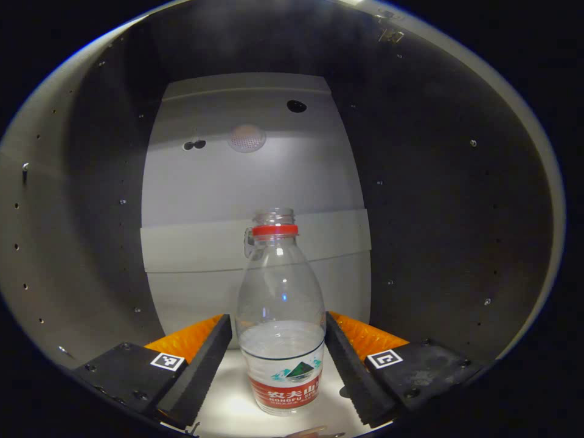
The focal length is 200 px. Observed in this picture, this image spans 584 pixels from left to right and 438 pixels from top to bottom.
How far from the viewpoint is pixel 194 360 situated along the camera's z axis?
0.067 m

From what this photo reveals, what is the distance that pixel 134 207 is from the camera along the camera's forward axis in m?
0.216

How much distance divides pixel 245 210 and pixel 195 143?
0.155 m

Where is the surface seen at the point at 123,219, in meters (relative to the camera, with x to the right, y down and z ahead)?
(-0.220, 0.000, 0.185)

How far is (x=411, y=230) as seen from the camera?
0.208 meters

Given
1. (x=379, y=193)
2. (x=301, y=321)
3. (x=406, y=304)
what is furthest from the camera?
(x=379, y=193)

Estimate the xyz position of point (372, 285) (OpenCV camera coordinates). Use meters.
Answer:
(0.141, 0.127, 0.297)

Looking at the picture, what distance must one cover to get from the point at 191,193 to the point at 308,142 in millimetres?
209

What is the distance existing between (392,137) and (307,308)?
0.245 meters

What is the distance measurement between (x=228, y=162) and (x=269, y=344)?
26.9 cm

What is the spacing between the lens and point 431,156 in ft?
0.517

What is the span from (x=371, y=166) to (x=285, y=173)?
135 mm

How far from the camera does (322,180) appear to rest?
0.969ft

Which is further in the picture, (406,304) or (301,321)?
(406,304)

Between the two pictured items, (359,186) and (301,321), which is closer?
(301,321)

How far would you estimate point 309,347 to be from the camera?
96 mm

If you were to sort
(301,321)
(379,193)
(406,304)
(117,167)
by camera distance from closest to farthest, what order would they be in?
(301,321), (117,167), (406,304), (379,193)

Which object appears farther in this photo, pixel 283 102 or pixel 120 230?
pixel 283 102

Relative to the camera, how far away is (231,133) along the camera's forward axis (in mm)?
279

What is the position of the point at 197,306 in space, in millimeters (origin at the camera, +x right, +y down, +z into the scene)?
(-135, 147, 233)

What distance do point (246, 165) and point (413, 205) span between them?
0.239 meters

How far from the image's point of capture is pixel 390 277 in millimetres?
251

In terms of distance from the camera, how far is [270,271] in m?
0.110
